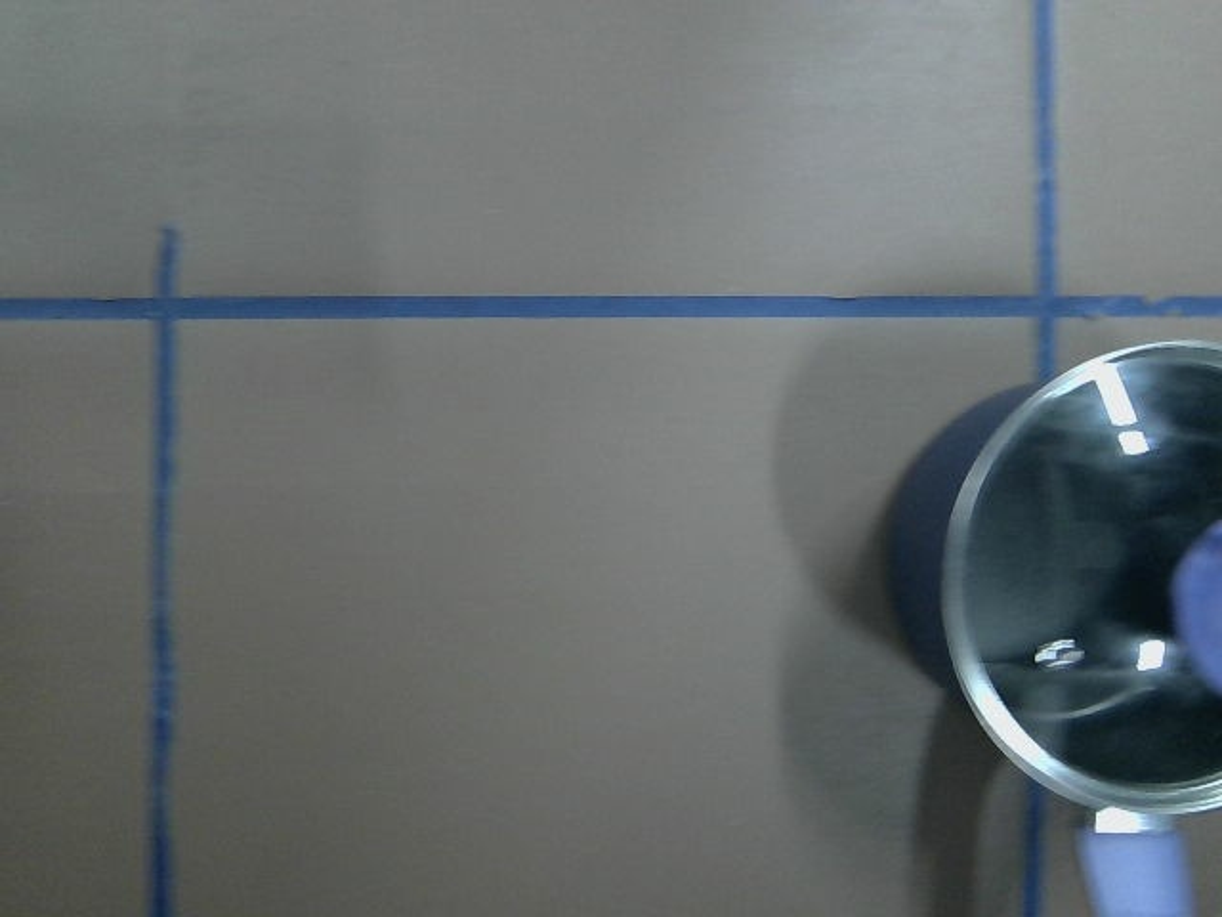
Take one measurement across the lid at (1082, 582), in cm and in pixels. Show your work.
True span ≈ 16.3 cm
Edge pixels: (1082, 365), (1082, 801)
Span in pixels = 801 - 365 = 436 px
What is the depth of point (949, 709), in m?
0.412
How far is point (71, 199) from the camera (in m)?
0.393
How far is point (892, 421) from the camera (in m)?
0.411
